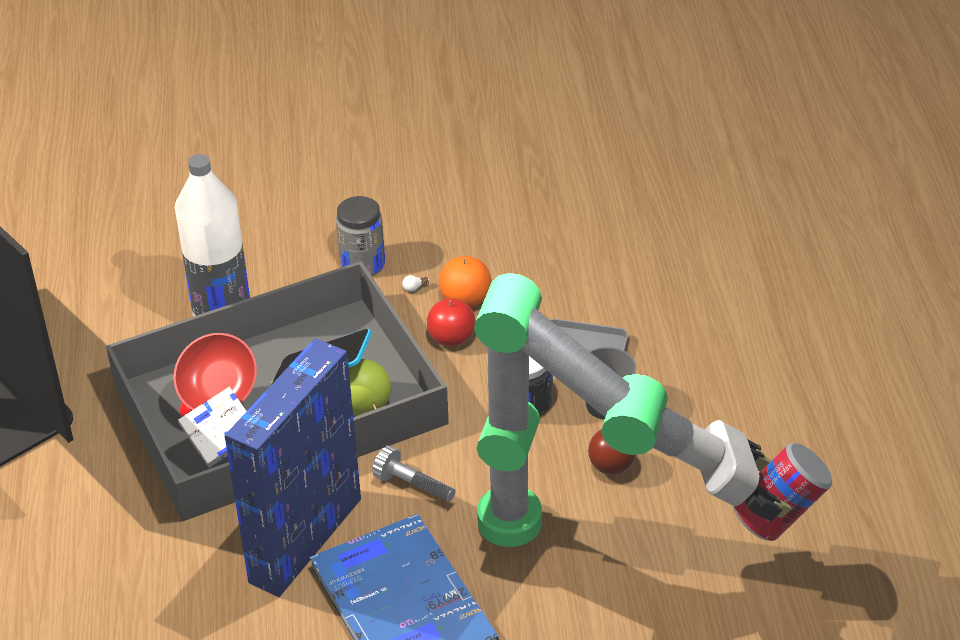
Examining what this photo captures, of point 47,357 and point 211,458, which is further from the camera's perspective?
point 211,458

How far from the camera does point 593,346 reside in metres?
2.809

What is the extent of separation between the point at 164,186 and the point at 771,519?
1.264 meters

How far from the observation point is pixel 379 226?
2.886 meters

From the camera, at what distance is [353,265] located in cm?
284.4

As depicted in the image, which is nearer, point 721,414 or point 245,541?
point 245,541

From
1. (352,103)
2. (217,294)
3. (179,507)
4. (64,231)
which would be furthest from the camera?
(352,103)

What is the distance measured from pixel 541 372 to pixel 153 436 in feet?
1.777

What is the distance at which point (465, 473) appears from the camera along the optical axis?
2.634m

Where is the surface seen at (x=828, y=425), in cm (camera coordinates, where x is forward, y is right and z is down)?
(268.7, 49.3, 14.9)

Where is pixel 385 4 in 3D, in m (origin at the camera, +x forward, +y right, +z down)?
(3.485, -0.173, -0.579)

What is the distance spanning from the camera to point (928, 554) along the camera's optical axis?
8.240 feet

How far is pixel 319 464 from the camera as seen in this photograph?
245.0 centimetres

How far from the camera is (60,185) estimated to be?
10.226ft

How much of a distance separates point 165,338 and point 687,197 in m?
0.876

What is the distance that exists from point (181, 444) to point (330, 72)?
90.7cm

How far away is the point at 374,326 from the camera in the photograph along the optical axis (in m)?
2.851
